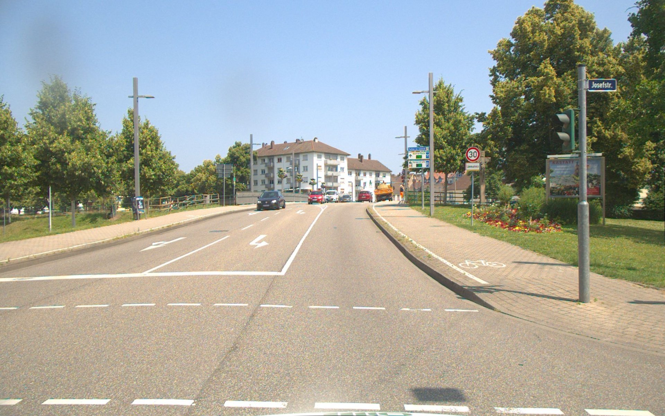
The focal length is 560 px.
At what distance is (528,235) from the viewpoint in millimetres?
19532

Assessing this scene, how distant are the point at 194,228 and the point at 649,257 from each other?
19.8 m

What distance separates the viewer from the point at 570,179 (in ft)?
96.8

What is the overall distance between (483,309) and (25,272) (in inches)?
442

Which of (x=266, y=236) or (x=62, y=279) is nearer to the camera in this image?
(x=62, y=279)

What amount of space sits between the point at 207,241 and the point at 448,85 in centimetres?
2812

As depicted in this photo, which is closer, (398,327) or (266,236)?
(398,327)

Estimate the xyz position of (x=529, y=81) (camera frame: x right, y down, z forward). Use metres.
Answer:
(13.48, -8.25, 39.44)

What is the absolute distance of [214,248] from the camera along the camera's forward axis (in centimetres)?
1748

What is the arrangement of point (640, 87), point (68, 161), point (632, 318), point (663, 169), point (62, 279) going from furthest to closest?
1. point (663, 169)
2. point (68, 161)
3. point (640, 87)
4. point (62, 279)
5. point (632, 318)

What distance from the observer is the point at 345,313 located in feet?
26.5

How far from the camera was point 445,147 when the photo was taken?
4146 cm

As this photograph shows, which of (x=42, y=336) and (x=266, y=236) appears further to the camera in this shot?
(x=266, y=236)

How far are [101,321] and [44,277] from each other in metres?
5.80

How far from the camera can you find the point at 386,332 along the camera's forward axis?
22.5 ft

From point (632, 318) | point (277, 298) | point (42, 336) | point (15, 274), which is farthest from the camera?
point (15, 274)

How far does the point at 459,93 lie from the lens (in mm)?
43572

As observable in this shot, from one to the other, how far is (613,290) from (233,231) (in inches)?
685

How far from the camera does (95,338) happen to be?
666 centimetres

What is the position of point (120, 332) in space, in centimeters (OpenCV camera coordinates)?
(-271, 151, 696)

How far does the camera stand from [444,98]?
42273 mm

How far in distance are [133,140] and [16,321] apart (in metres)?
32.3

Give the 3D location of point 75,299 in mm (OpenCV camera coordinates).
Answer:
(-4450, 1525, 9491)
